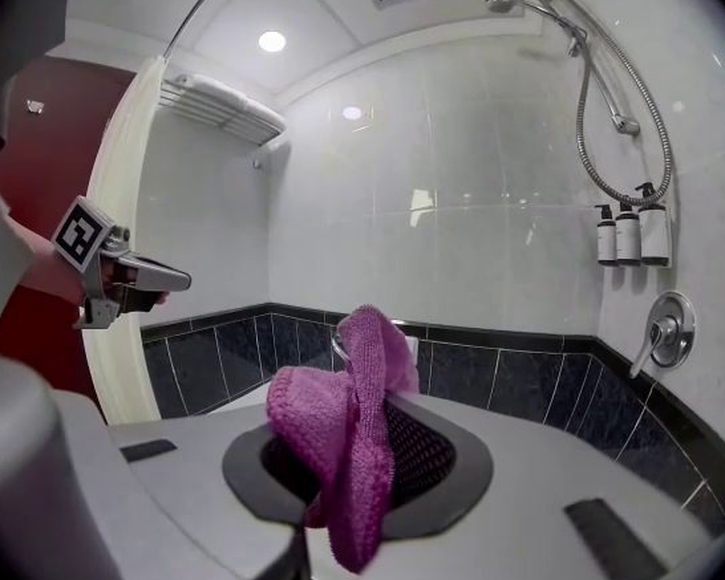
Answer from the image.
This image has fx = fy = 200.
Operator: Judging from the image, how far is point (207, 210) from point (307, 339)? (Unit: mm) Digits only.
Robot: 791
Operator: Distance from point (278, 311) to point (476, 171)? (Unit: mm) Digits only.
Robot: 1125
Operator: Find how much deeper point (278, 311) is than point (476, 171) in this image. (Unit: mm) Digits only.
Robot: 540
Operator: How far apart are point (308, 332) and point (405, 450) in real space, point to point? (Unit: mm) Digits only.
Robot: 968
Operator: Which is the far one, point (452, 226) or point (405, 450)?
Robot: point (452, 226)
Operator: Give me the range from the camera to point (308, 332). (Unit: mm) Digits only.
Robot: 987
